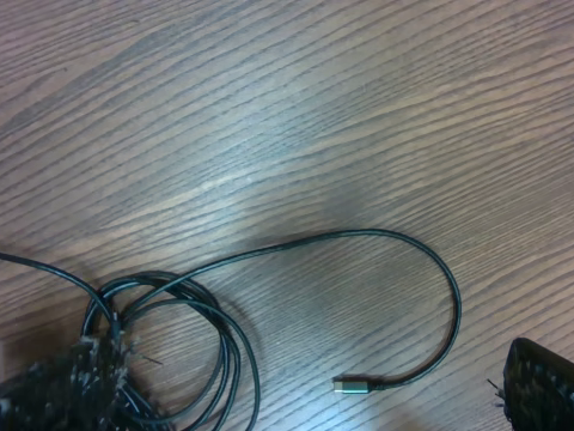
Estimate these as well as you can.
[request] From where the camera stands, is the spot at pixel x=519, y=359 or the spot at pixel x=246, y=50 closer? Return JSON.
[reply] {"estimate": "spot at pixel x=519, y=359"}
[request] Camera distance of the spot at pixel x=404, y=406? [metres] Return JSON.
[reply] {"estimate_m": 0.324}
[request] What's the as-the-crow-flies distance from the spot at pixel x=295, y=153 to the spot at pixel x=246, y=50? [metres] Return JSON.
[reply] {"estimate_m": 0.087}
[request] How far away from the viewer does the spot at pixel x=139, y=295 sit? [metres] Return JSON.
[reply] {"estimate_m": 0.315}
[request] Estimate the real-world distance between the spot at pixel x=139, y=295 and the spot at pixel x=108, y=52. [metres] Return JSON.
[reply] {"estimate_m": 0.186}
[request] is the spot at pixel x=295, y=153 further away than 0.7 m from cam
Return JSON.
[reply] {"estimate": false}
